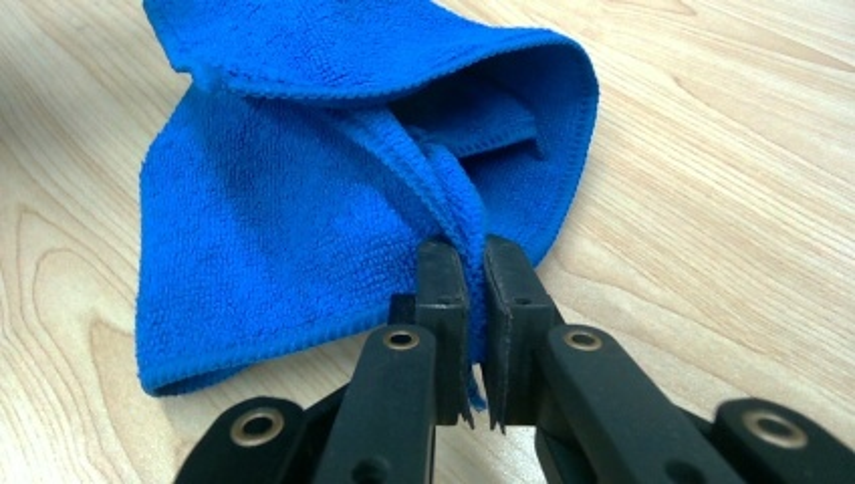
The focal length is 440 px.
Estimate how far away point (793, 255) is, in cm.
14.2
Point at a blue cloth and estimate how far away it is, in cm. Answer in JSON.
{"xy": [378, 128], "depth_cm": 9.8}
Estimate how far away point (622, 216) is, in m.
0.155
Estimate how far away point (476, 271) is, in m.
0.095
